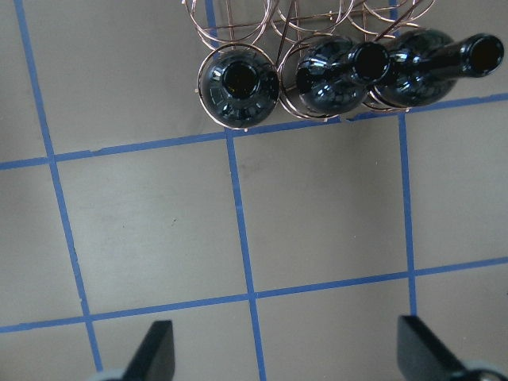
> Horizontal and vertical move so the jaws point at the bottle at <429, 63>? Report lengths in inches. A rough figure will do. Use a full sentence.
Aiming the tool tip at the bottle at <429, 63> without moving forward requires 5 inches right and 6 inches up.
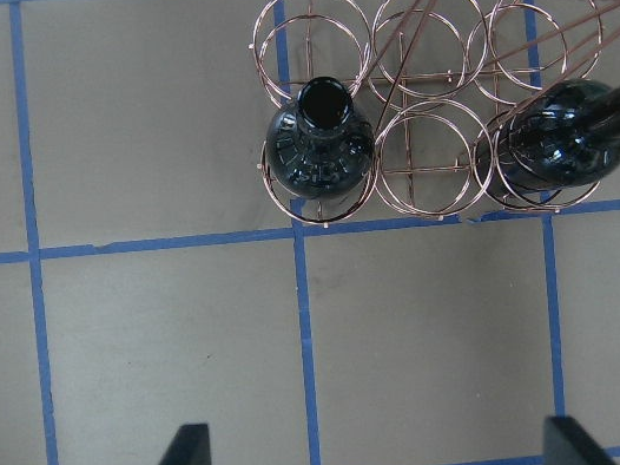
> Horizontal and vertical move so the jaws point at the bottle at <328, 168>? Report lengths in inches. A rough figure will do. Use a full sentence.
Aiming the tool tip at the bottle at <328, 168> without moving forward requires 1 inch left and 3 inches up.
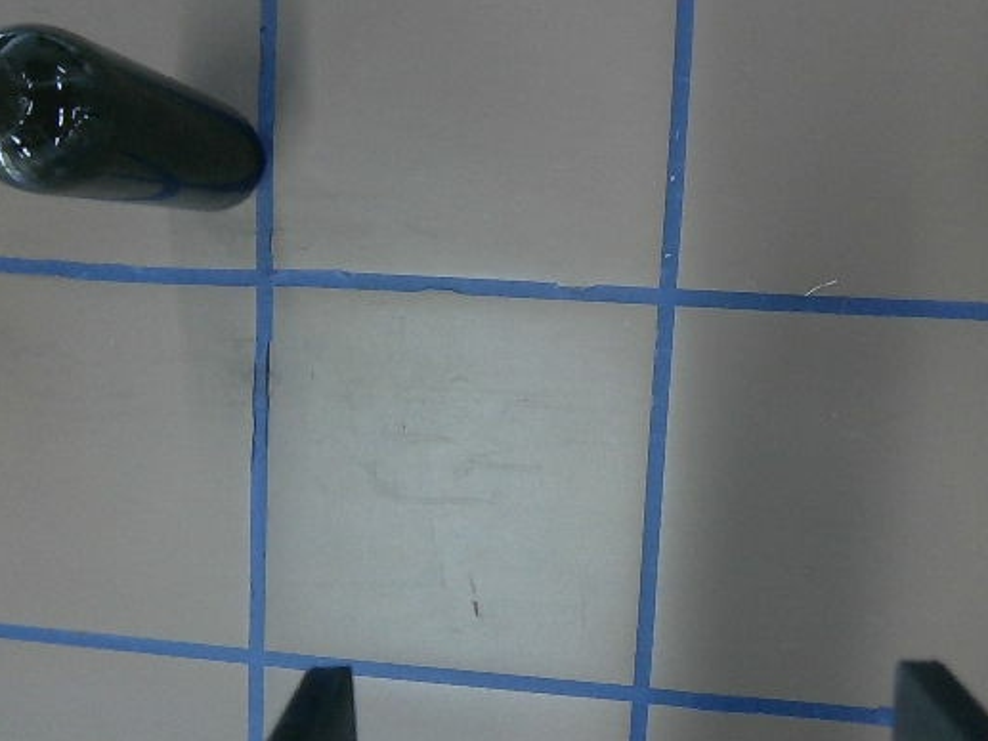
> Horizontal and vertical move so the jaws point at the bottle at <62, 117>? Report lengths in inches. A rough figure will do. Use a full sentence.
Aiming the tool tip at the bottle at <62, 117> without moving forward requires 8 inches left and 5 inches up.
